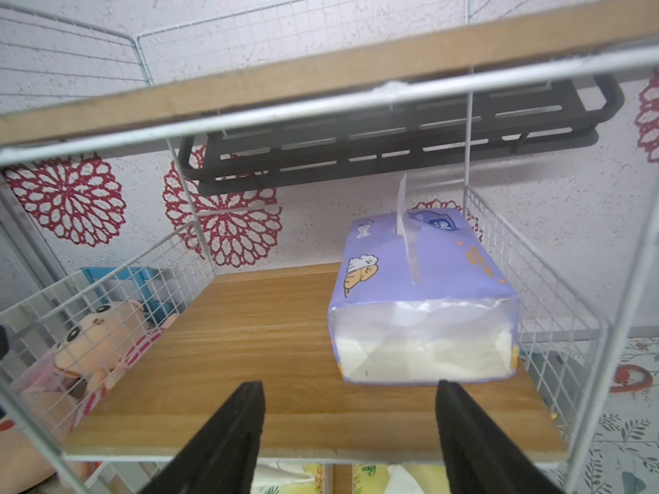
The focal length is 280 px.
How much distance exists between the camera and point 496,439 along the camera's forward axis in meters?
0.067

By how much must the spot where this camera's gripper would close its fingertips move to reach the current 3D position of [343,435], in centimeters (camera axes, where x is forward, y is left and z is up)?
(6.6, -0.1, -5.3)

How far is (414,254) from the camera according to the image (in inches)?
6.85

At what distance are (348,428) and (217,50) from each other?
0.451 metres

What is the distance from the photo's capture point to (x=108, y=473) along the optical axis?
0.360 m

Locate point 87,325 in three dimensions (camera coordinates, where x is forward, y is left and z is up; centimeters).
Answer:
(45.5, 36.9, -11.3)

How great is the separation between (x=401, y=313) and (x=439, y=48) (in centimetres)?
11.3

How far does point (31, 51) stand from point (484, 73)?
0.626 m

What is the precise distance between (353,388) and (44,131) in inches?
7.42

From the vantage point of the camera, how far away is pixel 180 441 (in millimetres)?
184

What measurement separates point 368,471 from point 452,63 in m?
0.371

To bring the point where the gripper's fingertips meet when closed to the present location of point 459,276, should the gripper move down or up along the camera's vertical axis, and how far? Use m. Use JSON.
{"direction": "up", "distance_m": 0.034}

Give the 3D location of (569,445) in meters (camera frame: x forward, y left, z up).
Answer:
(0.122, -0.113, -0.086)

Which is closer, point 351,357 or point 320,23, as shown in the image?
point 351,357

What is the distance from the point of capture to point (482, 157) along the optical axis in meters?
0.308

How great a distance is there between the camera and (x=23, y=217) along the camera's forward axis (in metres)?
0.548

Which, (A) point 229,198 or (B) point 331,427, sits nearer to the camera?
(B) point 331,427

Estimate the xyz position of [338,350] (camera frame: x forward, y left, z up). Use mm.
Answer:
(169, -6, -58)

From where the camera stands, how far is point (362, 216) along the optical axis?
47.7 centimetres

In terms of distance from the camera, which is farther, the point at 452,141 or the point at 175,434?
the point at 452,141

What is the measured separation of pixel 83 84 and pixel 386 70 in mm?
554

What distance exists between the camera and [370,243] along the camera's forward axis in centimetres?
20.5

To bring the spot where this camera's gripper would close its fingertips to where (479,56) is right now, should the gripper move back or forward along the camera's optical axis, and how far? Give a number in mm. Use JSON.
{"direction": "back", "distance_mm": 26}

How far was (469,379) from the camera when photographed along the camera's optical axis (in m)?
0.159

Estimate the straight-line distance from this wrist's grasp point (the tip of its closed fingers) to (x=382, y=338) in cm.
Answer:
6.7

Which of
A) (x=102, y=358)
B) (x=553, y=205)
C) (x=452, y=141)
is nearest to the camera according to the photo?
(x=452, y=141)

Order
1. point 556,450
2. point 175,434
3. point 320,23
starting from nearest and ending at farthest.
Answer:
1. point 556,450
2. point 175,434
3. point 320,23
